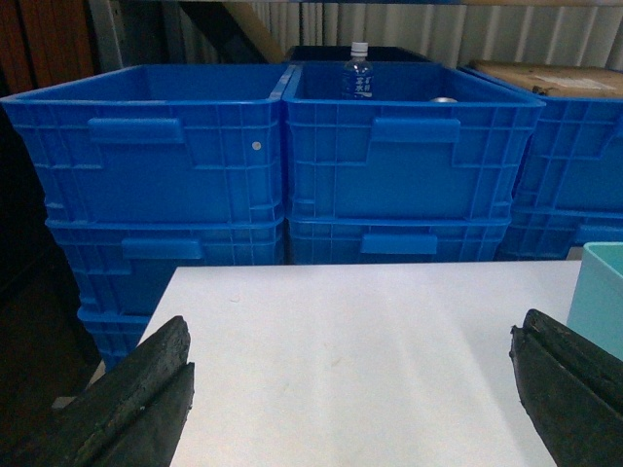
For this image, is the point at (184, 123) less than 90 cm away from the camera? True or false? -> True
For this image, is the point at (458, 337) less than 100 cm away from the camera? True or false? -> True
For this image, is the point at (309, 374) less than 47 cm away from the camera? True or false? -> True
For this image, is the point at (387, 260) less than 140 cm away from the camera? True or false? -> True
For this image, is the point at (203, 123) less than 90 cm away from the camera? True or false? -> True
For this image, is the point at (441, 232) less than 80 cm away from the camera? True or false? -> True
